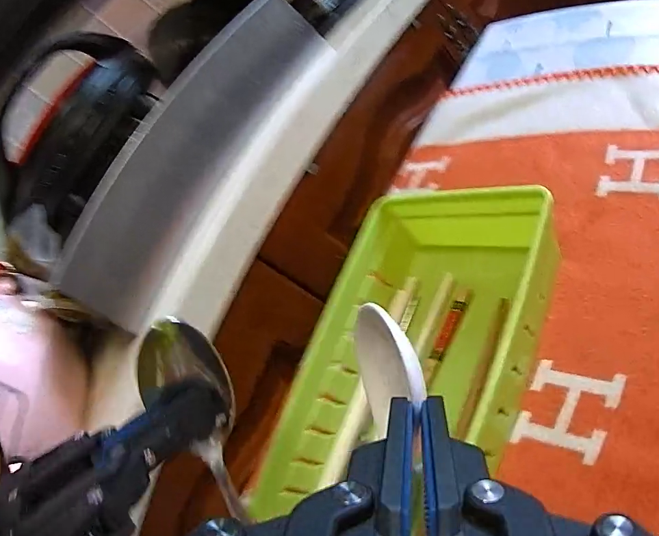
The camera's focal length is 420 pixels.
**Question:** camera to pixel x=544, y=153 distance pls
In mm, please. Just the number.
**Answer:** 252

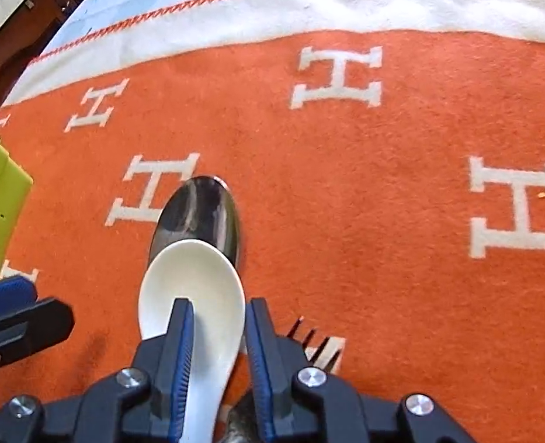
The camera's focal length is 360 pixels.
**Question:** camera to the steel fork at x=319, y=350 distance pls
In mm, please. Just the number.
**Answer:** 122

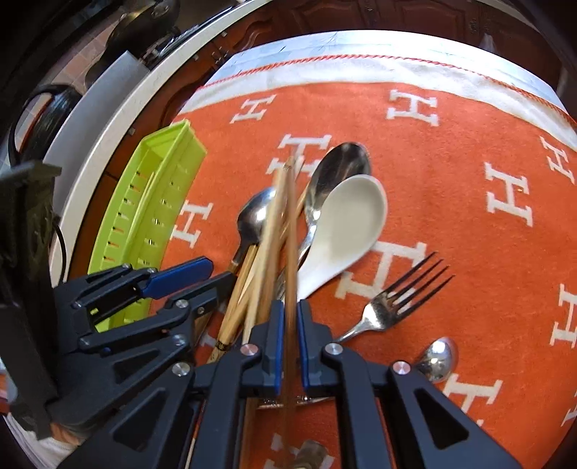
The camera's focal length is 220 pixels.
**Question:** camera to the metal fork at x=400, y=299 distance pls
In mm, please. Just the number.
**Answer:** 112

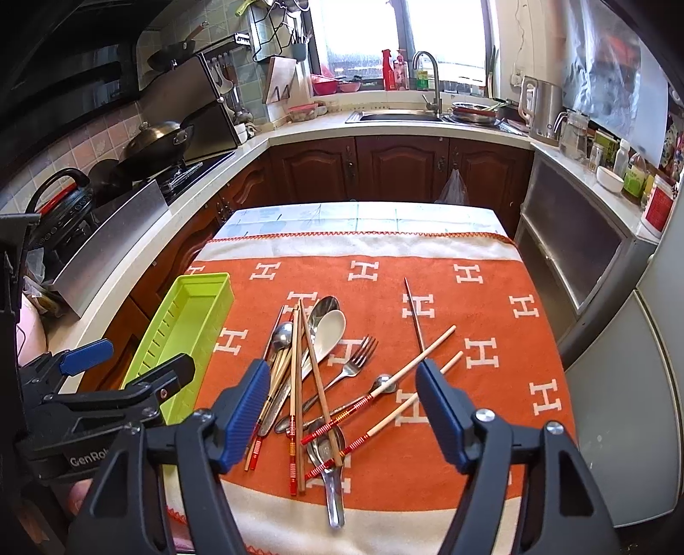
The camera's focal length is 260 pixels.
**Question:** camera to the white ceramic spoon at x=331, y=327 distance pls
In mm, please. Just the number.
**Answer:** 332

